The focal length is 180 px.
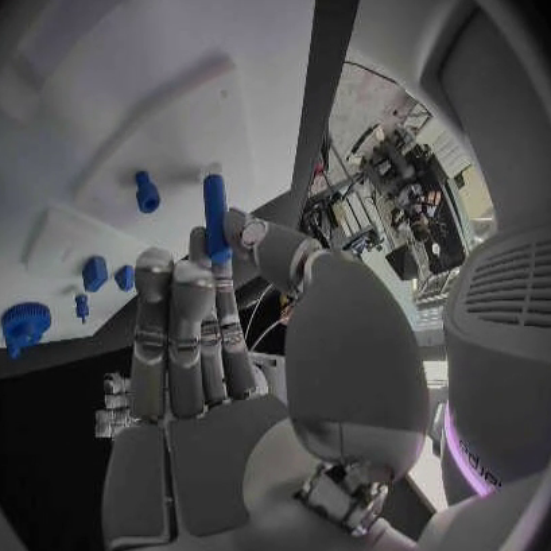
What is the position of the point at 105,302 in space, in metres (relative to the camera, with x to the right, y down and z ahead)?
(-0.225, 0.025, 0.172)

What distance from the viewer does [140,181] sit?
81mm

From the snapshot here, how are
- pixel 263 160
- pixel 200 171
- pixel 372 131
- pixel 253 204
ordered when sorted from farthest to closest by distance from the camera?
pixel 372 131, pixel 253 204, pixel 263 160, pixel 200 171

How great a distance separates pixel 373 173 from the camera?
1997 mm

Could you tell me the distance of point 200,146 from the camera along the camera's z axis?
0.10m

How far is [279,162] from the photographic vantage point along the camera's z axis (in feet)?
0.55

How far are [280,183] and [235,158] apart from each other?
0.288ft

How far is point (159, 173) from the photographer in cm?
9.4

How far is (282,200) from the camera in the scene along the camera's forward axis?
247 mm

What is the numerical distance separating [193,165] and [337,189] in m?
1.34

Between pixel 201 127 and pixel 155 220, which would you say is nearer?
pixel 201 127

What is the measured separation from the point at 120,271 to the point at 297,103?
0.20 m

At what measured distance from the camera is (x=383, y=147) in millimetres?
1814

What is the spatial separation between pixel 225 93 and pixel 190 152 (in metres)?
0.04

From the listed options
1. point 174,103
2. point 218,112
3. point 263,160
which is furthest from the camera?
point 263,160

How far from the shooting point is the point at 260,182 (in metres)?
0.18

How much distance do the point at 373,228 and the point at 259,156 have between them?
4.528 ft

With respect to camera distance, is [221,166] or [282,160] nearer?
[221,166]

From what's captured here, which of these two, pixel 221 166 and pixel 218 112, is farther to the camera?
pixel 221 166

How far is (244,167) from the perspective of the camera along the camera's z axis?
0.480ft

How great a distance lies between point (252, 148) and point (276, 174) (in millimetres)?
57

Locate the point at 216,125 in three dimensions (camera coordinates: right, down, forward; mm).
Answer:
(-35, -75, 94)

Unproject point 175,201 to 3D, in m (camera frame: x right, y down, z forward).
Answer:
(-0.077, -0.048, 0.125)
